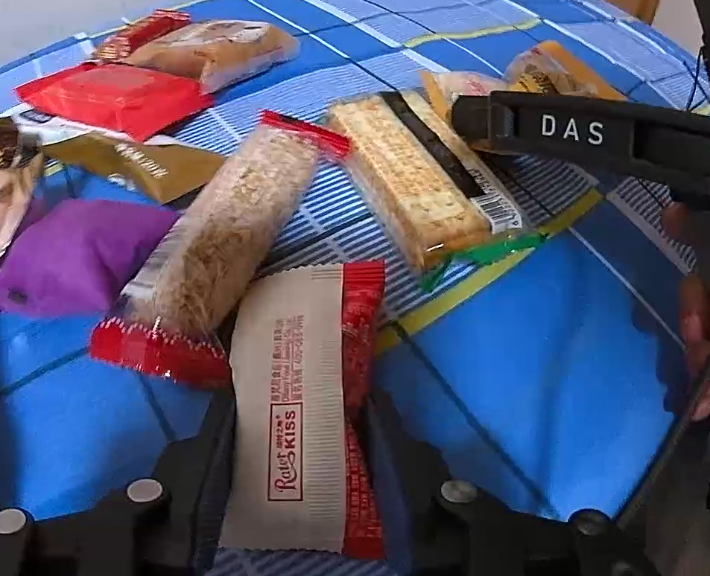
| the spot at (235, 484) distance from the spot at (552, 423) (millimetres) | 98 |
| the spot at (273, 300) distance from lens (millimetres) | 132 |
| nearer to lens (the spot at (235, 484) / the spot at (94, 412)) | spot at (235, 484) |
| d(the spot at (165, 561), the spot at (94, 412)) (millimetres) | 79 |
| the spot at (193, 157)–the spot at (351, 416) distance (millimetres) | 124 |
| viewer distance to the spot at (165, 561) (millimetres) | 60 |
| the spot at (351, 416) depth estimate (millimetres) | 111 |
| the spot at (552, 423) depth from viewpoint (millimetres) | 134 |
